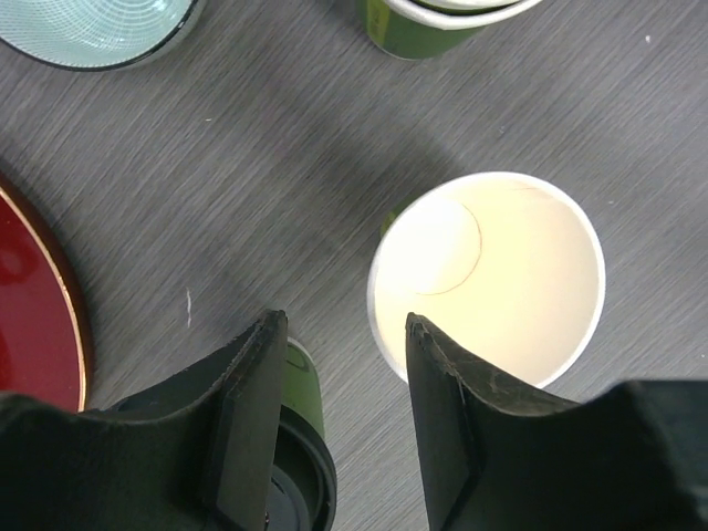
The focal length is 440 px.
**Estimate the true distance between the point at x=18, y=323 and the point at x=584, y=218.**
The estimated distance from the point at x=584, y=218 to the point at x=18, y=323 is 314 millimetres.

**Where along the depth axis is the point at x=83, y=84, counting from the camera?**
The point at x=83, y=84 sits 239 millimetres from the camera.

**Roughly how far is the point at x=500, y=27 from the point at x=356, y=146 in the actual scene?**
distance from the point at x=500, y=27 to the point at x=356, y=146 is roughly 103 millimetres

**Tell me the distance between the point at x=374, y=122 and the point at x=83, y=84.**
Going straight from the point at x=374, y=122 to the point at x=83, y=84 covers 163 millimetres.

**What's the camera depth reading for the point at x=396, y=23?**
The distance between the lens and the point at x=396, y=23 is 165 millimetres.

